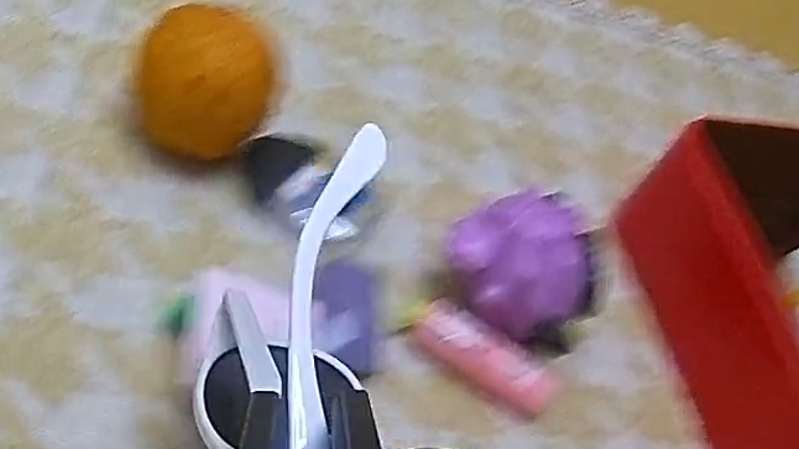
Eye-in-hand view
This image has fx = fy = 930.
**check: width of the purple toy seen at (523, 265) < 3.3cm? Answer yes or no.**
no

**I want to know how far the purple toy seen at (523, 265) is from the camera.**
That's 30cm.

